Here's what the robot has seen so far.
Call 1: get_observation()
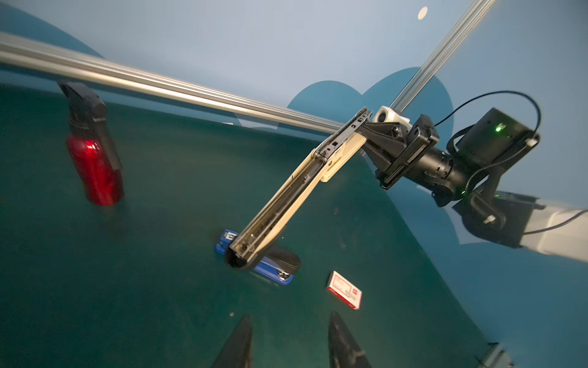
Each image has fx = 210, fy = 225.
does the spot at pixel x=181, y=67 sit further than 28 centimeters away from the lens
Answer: Yes
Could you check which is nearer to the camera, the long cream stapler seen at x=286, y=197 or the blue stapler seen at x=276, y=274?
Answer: long cream stapler
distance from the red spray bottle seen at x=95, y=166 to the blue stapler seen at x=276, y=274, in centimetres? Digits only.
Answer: 29.8
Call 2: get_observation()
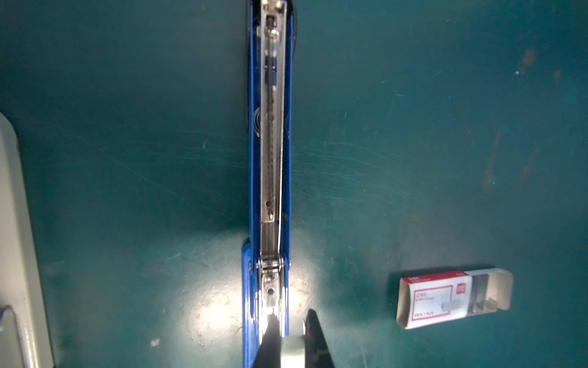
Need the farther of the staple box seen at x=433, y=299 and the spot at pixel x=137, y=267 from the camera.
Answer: staple box seen at x=433, y=299
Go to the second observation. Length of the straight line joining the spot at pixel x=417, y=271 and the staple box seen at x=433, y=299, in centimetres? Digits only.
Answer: 2.4
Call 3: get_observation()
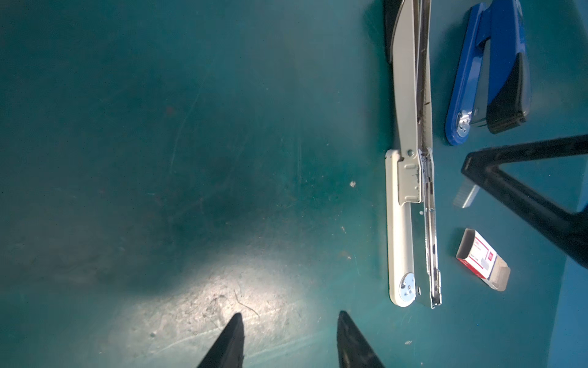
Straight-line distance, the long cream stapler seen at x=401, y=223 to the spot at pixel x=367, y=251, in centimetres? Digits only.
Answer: 4.3
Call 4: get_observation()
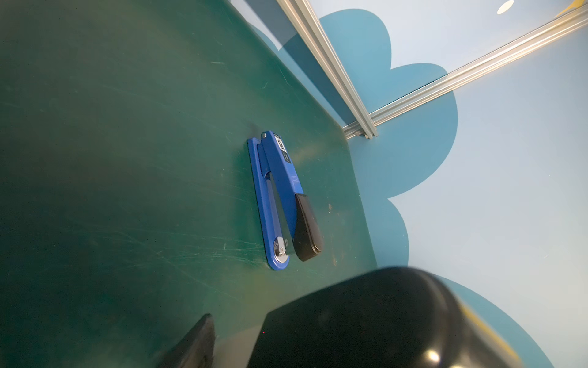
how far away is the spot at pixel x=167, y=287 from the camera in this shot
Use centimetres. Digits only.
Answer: 13.9
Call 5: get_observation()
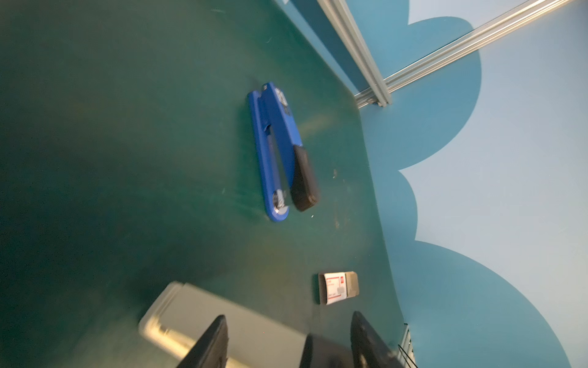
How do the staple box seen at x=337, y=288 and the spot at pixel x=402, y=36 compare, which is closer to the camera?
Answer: staple box seen at x=337, y=288
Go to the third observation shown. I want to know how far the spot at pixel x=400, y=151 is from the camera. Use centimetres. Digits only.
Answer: 19.1
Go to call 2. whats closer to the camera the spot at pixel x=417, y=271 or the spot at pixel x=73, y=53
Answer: spot at pixel x=73, y=53
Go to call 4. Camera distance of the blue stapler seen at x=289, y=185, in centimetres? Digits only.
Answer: 22.2
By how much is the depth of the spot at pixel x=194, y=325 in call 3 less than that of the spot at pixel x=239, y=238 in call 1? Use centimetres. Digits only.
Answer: 5.7
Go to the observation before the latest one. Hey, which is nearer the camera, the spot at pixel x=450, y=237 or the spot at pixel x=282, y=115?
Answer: spot at pixel x=282, y=115
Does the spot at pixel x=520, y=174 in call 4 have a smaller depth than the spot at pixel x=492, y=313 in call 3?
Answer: No
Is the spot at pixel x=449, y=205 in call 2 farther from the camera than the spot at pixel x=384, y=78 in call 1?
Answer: No
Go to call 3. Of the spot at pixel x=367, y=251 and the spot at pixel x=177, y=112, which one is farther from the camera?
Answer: spot at pixel x=367, y=251
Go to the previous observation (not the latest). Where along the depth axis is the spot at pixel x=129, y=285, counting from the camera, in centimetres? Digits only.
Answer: 12.3
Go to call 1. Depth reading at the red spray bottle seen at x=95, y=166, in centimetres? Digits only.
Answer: 26.5
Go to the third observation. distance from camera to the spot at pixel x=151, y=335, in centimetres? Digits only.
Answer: 12.7
